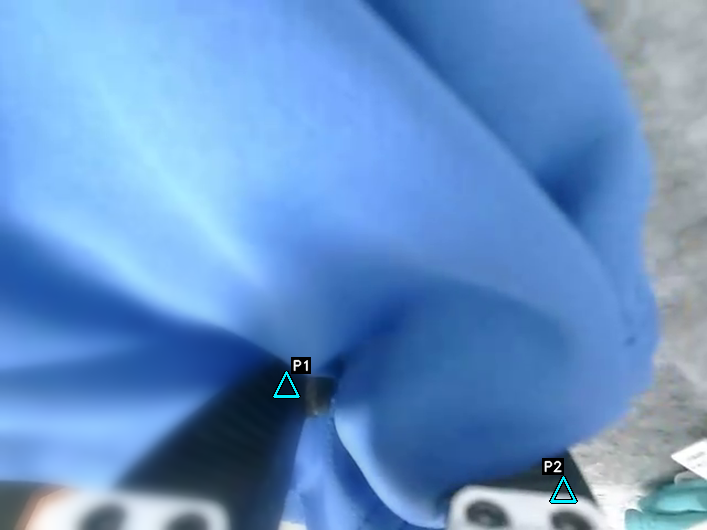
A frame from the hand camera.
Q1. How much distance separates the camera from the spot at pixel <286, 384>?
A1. 11.0 cm

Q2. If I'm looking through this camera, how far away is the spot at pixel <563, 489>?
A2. 8.0 cm

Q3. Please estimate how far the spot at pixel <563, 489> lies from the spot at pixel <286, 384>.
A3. 5.7 cm

